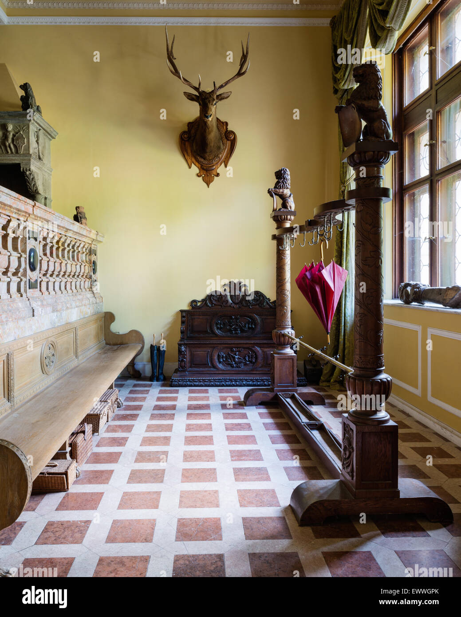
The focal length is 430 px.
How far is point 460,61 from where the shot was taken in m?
3.56

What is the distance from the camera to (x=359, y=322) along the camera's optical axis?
2209 millimetres

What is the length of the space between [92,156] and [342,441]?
4841 mm

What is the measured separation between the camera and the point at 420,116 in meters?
4.30

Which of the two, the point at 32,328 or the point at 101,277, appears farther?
the point at 101,277

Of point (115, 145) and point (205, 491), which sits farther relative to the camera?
point (115, 145)

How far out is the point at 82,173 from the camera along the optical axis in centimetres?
556

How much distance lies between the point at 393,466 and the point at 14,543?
1845 millimetres

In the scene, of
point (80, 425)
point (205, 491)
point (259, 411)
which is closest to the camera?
point (205, 491)

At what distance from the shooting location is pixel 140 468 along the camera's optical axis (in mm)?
2838

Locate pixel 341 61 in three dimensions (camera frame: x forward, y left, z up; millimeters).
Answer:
(5062, -1303, 2901)

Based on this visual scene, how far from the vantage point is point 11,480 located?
1.65 metres

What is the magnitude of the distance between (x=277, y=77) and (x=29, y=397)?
495 cm

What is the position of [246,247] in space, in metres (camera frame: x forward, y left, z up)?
(5.66, -0.21, 0.80)

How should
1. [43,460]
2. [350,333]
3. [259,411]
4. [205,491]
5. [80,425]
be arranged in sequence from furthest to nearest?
[350,333], [259,411], [80,425], [205,491], [43,460]

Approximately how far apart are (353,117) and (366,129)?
91 mm

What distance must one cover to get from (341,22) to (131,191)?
3.22 metres

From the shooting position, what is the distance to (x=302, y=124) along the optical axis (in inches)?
221

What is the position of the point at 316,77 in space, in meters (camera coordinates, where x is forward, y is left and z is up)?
(5.61, -1.12, 3.01)

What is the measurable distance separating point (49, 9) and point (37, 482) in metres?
5.73

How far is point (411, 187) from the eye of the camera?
4.54 meters

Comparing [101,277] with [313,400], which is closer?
[313,400]

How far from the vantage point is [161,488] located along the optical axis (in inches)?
101
